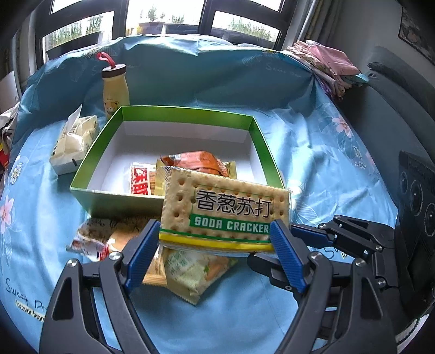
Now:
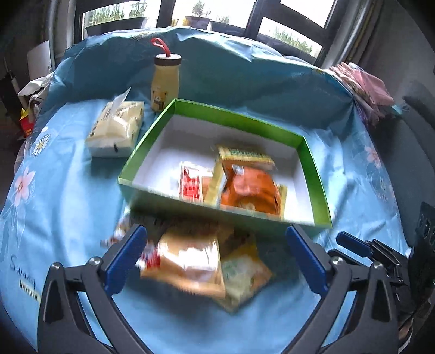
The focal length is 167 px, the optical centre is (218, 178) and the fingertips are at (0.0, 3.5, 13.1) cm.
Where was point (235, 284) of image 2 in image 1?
[187, 273]
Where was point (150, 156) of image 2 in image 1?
[104, 164]
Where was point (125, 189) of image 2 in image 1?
[80, 196]
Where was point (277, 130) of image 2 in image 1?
[226, 115]
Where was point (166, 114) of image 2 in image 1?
[112, 122]
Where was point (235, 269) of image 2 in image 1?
[185, 258]
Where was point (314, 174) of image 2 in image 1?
[265, 151]
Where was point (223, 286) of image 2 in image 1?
[161, 273]
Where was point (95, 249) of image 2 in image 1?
[66, 254]
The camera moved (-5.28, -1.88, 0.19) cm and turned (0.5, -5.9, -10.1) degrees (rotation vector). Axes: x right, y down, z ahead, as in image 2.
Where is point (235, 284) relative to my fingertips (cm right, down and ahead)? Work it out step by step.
Match in image 1: (187, 273)
Lens distortion: too large to triangulate
Depth by eye ≈ 15.5 cm
Right of the camera ≈ 1.8 cm
Down from the camera ≈ 11.6 cm
Offset = (right, down, depth) - fingertips = (1.8, 11.6, 15.5) - (0.0, 3.5, 13.1) = (1.8, 8.1, 2.4) cm
Between the fingers? no
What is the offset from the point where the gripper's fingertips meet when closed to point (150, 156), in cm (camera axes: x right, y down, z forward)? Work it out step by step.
Match in image 1: (104, 164)
Lens distortion: too large to triangulate
Depth by eye ≈ 23.8 cm
Right of the camera ≈ -10.4 cm
Down from the camera ≈ -3.2 cm
Offset = (right, down, depth) - fingertips = (-10.4, -3.2, 23.8) - (0.0, 3.5, 13.1) = (-10.4, -6.7, 10.7) cm
Between the fingers? no
